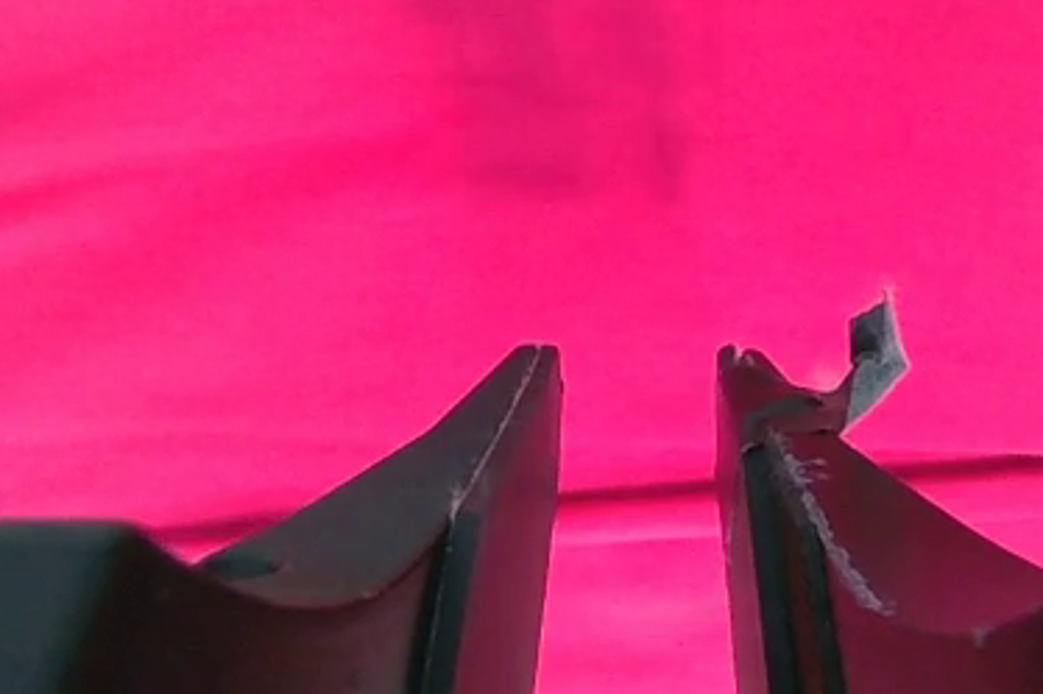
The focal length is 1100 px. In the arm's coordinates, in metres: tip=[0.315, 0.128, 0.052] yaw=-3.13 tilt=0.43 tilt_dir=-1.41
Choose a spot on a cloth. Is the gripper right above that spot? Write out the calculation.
Cloth: pixel (163, 193)
Spot straight below the gripper: (652, 252)
Gap right in the image ~ -0.080 m
Gap up in the image ~ 0.010 m
Image right, in the arm's axes = (cos(yaw), sin(yaw)) = (cos(-3.13), sin(-3.13)) = (-1.000, -0.012)
Image up, in the arm's axes = (-sin(yaw), cos(yaw)) = (0.012, -1.000)
Move = gap right * image right + gap up * image up = -0.080 * (-1.000, -0.012) + 0.010 * (0.012, -1.000) = (0.080, -0.009) m
Goal = tip + move = (0.315, 0.128) + (0.080, -0.009) = (0.395, 0.119) m
Distance to move = sqrt(0.080**2 + (-0.009)**2) = 0.081 m
Lined up (within 0.02 m)? 0.081 >= 0.02, so no
